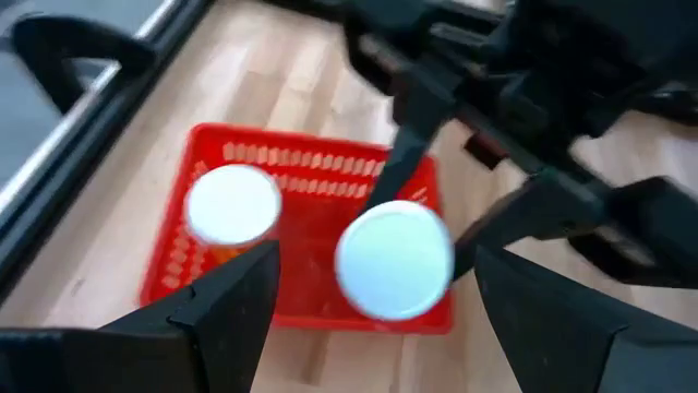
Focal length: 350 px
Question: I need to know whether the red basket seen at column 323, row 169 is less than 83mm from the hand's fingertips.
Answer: no

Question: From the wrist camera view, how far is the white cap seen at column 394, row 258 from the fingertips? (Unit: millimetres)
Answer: 4mm

